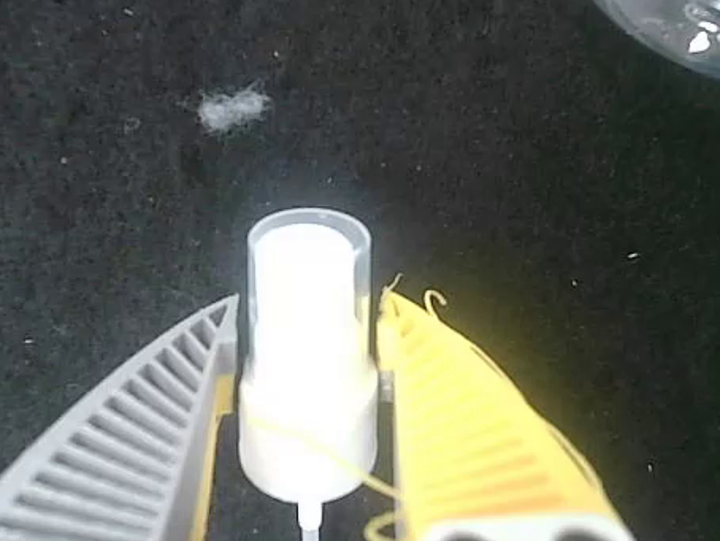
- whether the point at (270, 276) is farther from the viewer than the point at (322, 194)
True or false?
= False.
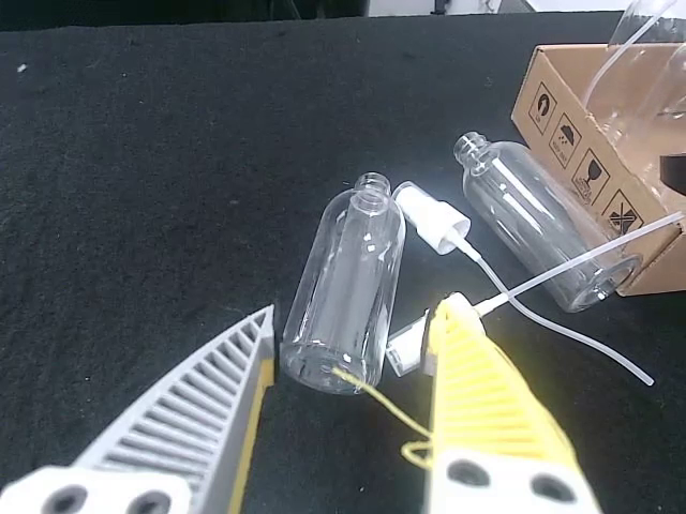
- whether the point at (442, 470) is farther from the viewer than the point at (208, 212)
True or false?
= False.
